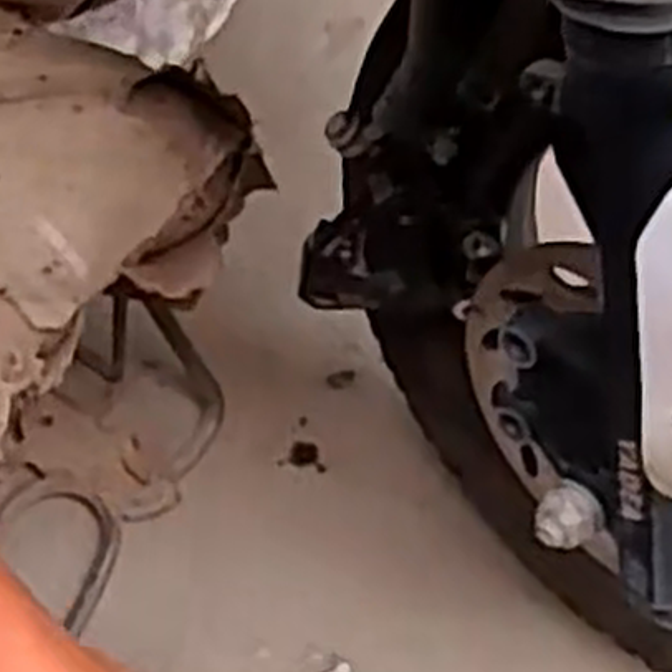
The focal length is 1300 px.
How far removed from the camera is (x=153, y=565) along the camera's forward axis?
68.9 cm

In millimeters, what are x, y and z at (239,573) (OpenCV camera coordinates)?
(-52, 126, 693)

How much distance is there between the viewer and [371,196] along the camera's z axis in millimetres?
542

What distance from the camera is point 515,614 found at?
0.70 m

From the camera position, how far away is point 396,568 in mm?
706

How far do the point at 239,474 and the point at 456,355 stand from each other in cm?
17.1

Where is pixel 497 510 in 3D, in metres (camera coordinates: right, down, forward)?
(0.085, 0.092, 0.694)

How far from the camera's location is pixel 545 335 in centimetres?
45.9

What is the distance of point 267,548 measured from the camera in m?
0.70

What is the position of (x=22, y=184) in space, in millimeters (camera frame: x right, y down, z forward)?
(-122, -59, 500)

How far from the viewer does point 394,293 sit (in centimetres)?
55.9

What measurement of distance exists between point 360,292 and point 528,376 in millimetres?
115

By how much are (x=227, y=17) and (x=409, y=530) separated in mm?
393

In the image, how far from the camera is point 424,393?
0.65m

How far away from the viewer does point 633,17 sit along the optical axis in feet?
1.05
